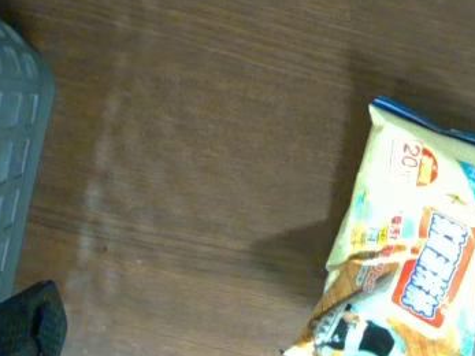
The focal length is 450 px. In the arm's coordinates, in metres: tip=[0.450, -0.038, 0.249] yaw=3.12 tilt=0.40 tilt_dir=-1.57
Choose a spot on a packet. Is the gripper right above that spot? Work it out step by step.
Packet: pixel (386, 336)
Where the gripper would land: (288, 170)
Error right in the picture ≈ 0.070 m
Error up in the picture ≈ -0.112 m
Picture right, in the arm's axes = (cos(yaw), sin(yaw)) = (cos(3.12), sin(3.12)) = (-1.000, 0.022)
Picture up, in the arm's axes = (-sin(yaw), cos(yaw)) = (-0.022, -1.000)
Move = error right × picture right + error up × picture up = 0.070 × (-1.000, 0.022) + (-0.112) × (-0.022, -1.000) = (-0.068, 0.114) m
New position = tip + move = (0.450, -0.038) + (-0.068, 0.114) = (0.382, 0.076) m
Distance to move = √((-0.068)² + 0.114²) = 0.133 m
Lined up (within 0.02 m)? 0.133 ≥ 0.02, so no
